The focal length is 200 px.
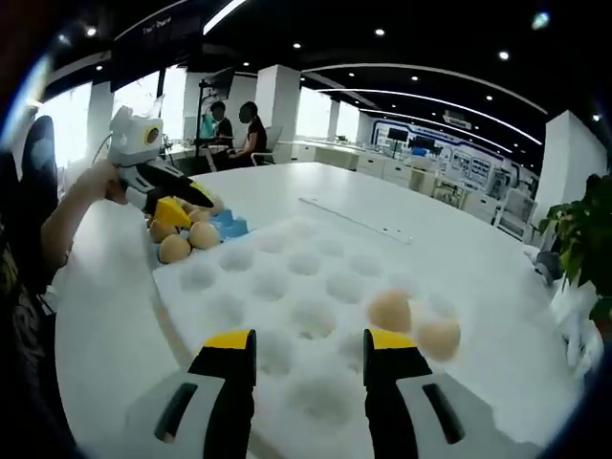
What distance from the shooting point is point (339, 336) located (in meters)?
0.14

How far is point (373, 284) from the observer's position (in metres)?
0.20

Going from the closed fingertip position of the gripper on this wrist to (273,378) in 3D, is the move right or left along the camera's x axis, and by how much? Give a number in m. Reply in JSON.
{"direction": "left", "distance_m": 0.034}

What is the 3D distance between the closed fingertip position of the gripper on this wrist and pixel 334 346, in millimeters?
27

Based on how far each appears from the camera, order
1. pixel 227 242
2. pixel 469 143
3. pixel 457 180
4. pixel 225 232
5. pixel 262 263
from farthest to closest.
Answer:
1. pixel 469 143
2. pixel 457 180
3. pixel 225 232
4. pixel 227 242
5. pixel 262 263

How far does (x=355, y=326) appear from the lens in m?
0.15

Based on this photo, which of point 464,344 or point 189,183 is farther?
point 189,183

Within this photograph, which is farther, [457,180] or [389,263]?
[457,180]

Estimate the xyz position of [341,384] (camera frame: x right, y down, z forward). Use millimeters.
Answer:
(22, 97, 104)

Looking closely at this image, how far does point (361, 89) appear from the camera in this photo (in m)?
4.34

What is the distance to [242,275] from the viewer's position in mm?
187

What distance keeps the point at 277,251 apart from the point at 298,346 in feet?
0.40

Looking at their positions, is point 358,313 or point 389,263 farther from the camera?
point 389,263

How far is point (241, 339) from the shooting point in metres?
0.09

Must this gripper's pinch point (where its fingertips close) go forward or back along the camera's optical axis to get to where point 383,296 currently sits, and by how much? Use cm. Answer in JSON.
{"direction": "forward", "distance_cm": 3.1}

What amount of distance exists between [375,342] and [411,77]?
15.704 ft

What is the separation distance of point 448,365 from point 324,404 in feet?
0.35

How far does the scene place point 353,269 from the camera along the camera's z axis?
0.22 metres

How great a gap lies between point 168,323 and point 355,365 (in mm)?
171

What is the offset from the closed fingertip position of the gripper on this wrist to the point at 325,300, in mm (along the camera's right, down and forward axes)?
(4, 2, 45)

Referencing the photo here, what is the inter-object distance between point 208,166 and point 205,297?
2196 millimetres

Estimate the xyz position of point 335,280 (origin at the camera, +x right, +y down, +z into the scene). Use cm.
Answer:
(2.6, 4.4, 19.8)

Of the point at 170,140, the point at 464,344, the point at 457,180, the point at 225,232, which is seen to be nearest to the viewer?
the point at 464,344

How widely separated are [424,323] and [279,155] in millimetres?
3989

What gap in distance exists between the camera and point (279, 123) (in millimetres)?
3798

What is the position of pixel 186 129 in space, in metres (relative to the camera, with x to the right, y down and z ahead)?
(-2.517, -2.215, 3.194)

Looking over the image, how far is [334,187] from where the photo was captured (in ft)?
2.14
